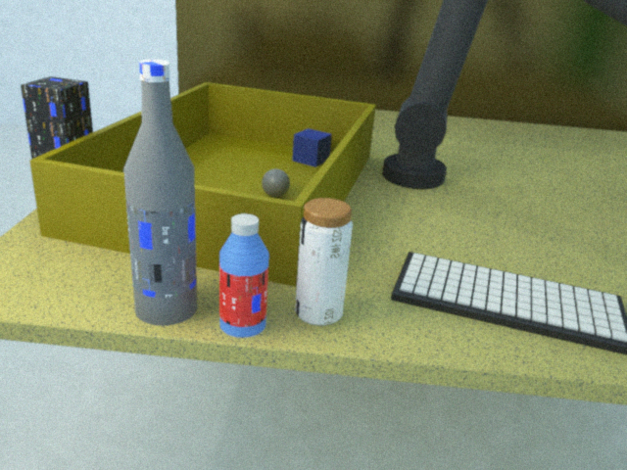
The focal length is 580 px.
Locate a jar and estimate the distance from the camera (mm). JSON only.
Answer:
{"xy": [323, 260], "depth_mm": 674}

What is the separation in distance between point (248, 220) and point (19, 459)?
1.197 m

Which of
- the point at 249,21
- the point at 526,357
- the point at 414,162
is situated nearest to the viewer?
the point at 526,357

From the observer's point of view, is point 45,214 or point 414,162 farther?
point 414,162

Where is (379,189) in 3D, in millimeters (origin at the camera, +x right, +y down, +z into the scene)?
(130, -90, 1150)

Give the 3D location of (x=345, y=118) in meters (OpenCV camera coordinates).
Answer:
(0.070, -0.256, 1.289)

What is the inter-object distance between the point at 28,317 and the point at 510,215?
0.811 meters

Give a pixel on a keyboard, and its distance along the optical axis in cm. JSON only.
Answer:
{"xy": [513, 302], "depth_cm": 77.2}

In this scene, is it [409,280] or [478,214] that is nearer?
[409,280]

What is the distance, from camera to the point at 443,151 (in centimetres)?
140.4

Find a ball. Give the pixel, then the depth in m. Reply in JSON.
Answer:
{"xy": [275, 183], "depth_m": 1.038}

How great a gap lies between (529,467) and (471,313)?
3.356 ft

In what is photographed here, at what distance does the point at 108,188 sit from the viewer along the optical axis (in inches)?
31.95

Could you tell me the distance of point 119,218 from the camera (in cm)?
82.9

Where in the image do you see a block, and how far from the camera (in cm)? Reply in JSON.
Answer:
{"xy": [312, 147], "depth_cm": 121.7}

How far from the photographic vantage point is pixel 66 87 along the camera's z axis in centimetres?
88.3

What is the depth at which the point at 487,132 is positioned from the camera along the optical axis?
158.3cm

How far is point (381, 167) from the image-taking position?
1.265 metres

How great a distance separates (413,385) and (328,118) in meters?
0.936

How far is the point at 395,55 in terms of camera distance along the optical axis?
5.424ft

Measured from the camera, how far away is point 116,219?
831 millimetres
